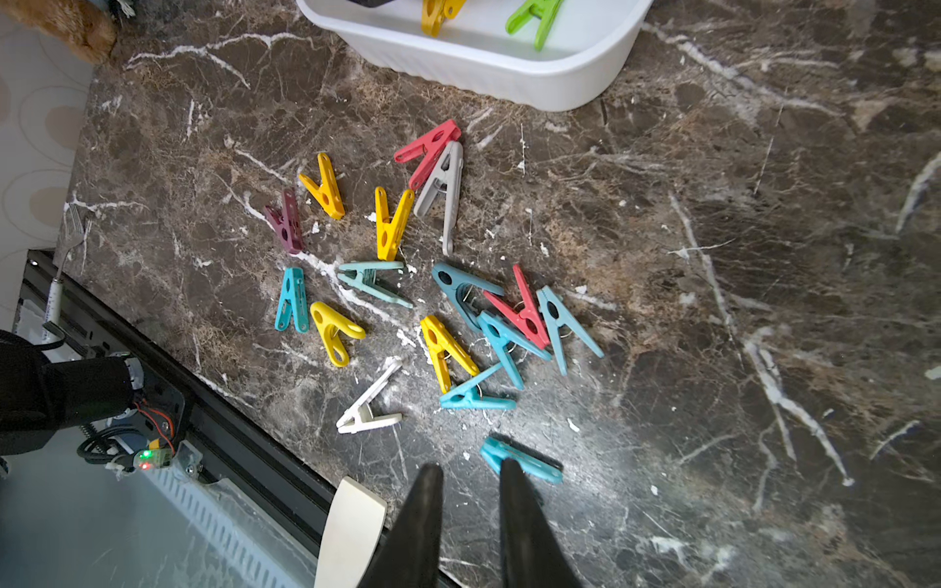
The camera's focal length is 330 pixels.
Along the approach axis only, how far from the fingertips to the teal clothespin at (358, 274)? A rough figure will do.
around 18 cm
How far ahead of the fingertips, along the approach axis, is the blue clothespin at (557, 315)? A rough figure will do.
around 13 cm
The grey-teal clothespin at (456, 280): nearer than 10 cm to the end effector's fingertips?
nope
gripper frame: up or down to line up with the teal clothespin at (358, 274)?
down
